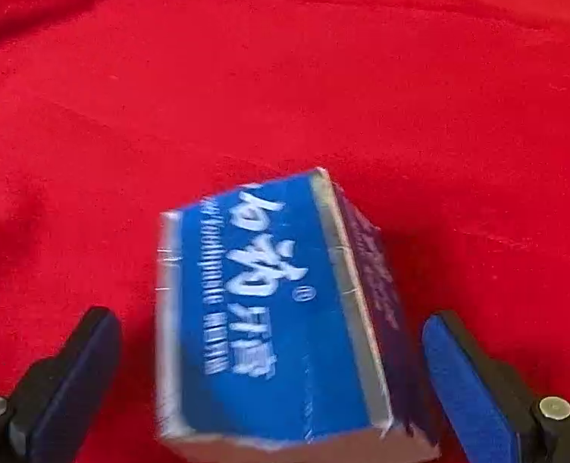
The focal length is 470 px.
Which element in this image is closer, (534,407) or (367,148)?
(534,407)

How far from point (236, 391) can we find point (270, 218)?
0.052 metres

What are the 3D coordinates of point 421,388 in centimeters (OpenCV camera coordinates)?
(3.7, 4.3, 11.9)

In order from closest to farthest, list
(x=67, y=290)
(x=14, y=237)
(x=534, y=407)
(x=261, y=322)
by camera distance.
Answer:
(x=534, y=407) → (x=261, y=322) → (x=67, y=290) → (x=14, y=237)

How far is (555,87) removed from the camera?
21.5 centimetres

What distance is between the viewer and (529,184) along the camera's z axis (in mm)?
177

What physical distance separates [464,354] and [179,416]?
2.48 inches

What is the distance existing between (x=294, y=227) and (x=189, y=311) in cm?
3.6

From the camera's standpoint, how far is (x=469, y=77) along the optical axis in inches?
8.98

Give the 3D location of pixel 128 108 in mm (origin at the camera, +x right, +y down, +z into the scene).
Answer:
(-90, -70, 251)

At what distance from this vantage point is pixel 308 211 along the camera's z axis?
0.132m

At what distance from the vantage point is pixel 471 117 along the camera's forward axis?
0.208 metres

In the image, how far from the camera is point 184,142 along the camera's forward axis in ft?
0.735

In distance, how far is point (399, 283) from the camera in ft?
0.522

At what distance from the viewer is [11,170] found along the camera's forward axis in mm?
231

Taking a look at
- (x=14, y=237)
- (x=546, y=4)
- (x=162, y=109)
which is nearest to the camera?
(x=14, y=237)

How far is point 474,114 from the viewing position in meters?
0.209

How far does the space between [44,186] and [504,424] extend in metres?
0.227

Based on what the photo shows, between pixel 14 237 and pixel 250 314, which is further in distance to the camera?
pixel 14 237

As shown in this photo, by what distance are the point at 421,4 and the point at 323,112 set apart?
13.5 centimetres

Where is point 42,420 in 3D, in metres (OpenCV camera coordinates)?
(-0.043, 0.036, 0.072)

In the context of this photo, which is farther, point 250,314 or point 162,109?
point 162,109

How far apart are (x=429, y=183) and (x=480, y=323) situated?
0.067 meters
